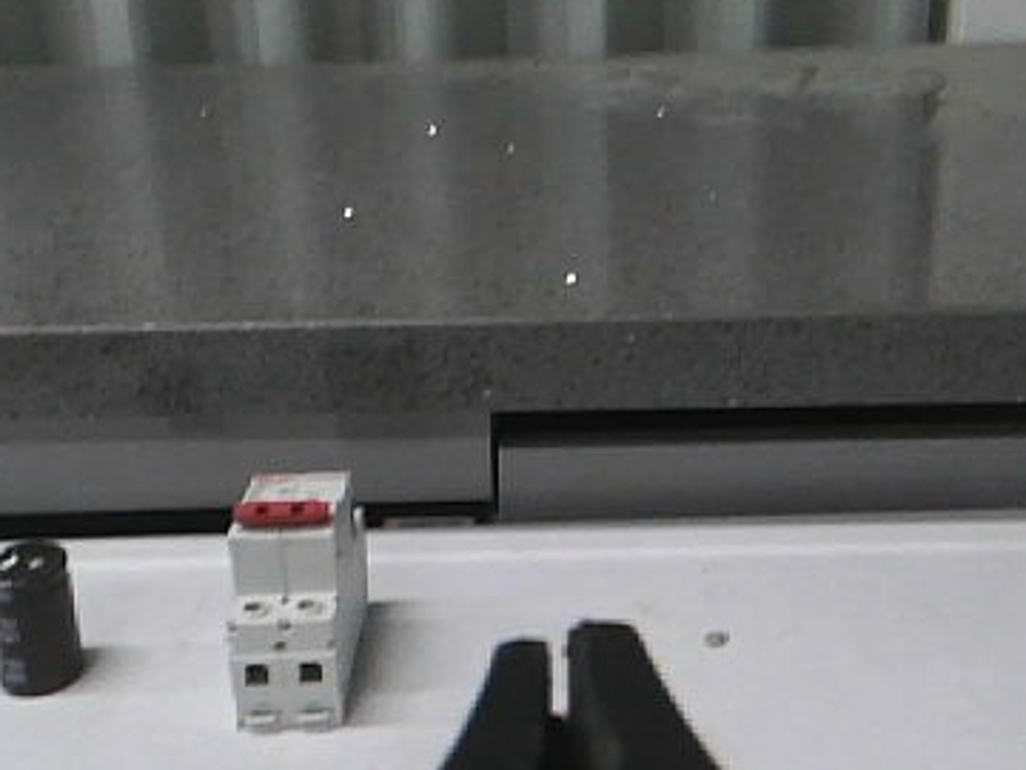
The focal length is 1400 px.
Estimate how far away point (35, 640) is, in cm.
48.3
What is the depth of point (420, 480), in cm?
60.3
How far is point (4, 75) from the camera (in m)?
1.093
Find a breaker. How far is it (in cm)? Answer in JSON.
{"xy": [297, 531], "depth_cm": 46.2}
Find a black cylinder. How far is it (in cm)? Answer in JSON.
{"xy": [27, 588], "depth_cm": 47.5}
